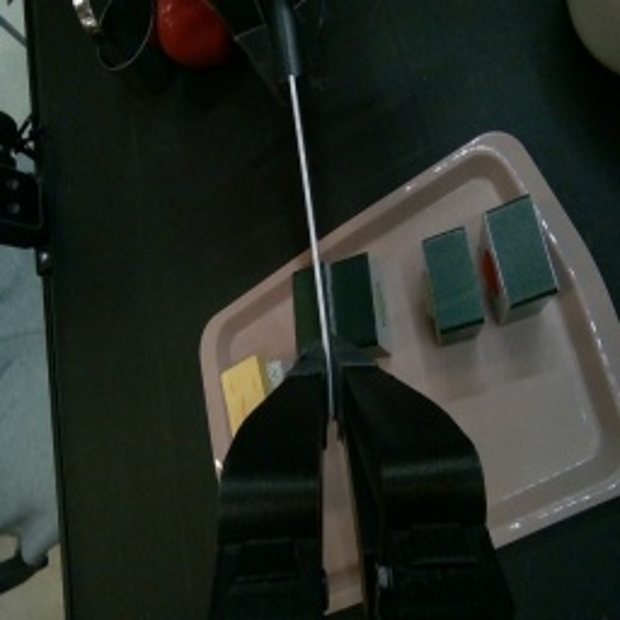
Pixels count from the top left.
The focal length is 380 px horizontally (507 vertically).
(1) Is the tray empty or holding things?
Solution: The tray is holding several small boxes or blocks.
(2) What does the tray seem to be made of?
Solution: Shiny plastic
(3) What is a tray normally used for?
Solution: A tray is normally used for holding or carrying items.
(4) Is it the spot near (359,303) or point (238,226) that's closer to the camera? Reply in plain English.
Solution: Depth-wise, of the spot near (359,303) and point (238,226), the nearer is the spot near (359,303).
(5) In this picture, how far from the camera is the red ball near (190,27)? A rough figure will do. Reply in plain English.
Solution: The depth of the red ball near (190,27) is 27 cm.
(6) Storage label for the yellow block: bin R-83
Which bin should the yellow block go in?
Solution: The yellow block should go in bin R-83.
